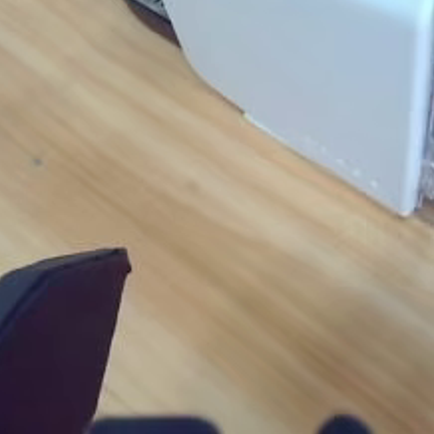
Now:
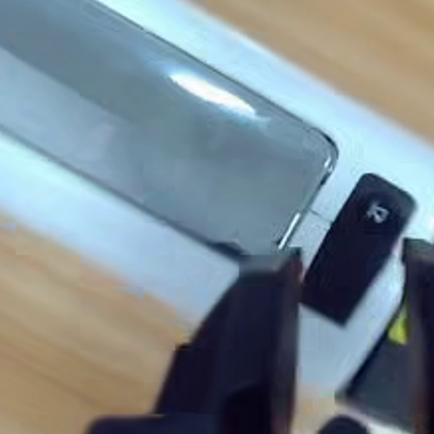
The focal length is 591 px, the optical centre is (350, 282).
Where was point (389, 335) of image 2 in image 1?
out of view
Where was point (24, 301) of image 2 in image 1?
[110, 125]
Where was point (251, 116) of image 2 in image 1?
out of view
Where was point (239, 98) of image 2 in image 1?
out of view
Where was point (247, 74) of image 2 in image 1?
out of view
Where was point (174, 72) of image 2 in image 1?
out of view
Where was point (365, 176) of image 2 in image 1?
out of view
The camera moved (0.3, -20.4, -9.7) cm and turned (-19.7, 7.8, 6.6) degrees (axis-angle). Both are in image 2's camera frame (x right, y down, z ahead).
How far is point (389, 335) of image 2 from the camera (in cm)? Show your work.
In image 1: out of view, so can't triangulate
Depth by eye: about 23.6 cm
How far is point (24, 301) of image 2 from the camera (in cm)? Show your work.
In image 1: (110, 125)
Lens distortion: small
Corrected for the turn = (110, 125) rotated by (19.7, -7.8, -6.6) degrees = (-78, -105)
Disparity in y = -105 - 301 = -406 px
Pixels from centre = -105 - 282 = -387 px
Depth = (focal length * move down - pixels from centre * move ahead) / disparity = (591 * (-20.4) - (-387) * (-9.7)) / (-406) = (-12056.4 - 3753.9) / (-406) = -15810.3 / (-406) = 38.9 cm
